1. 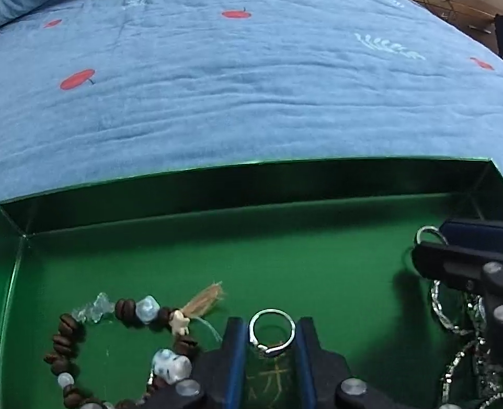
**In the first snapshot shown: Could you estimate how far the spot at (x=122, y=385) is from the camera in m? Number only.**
0.116

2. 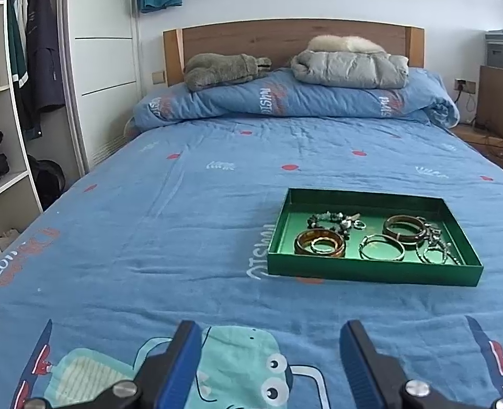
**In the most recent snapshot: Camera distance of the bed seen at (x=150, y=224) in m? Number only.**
0.586

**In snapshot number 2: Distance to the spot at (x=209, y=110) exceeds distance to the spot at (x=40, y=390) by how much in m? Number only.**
1.177

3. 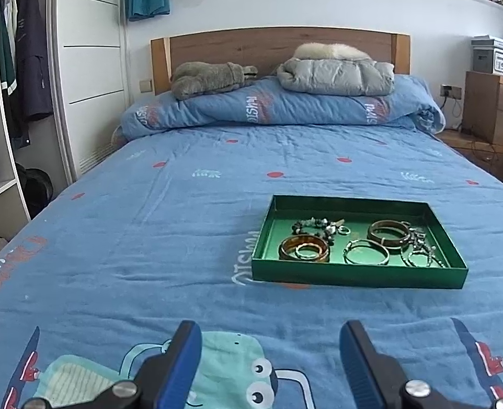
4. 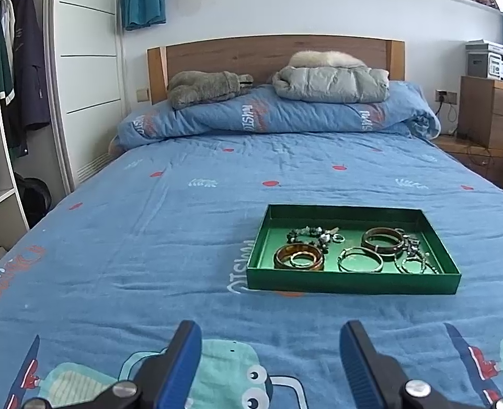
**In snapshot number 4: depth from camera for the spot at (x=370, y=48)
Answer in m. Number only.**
1.695

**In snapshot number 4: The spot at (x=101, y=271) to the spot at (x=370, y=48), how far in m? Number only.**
1.872

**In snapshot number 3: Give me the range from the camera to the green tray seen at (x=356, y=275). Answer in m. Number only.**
0.392

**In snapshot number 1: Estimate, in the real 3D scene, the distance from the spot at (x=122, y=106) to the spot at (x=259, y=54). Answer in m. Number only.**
0.155

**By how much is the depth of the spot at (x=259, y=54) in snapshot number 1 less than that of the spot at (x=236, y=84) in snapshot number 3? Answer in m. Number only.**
1.144

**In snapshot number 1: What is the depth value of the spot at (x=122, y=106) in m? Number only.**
0.257

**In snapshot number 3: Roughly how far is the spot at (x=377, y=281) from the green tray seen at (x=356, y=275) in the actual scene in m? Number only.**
0.031

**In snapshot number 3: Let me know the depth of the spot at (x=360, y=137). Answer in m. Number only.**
1.223

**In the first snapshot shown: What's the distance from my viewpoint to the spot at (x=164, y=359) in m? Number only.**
0.113

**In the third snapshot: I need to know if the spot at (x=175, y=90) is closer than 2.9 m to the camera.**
Yes.

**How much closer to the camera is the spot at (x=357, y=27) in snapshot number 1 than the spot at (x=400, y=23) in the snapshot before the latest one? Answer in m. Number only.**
1.222

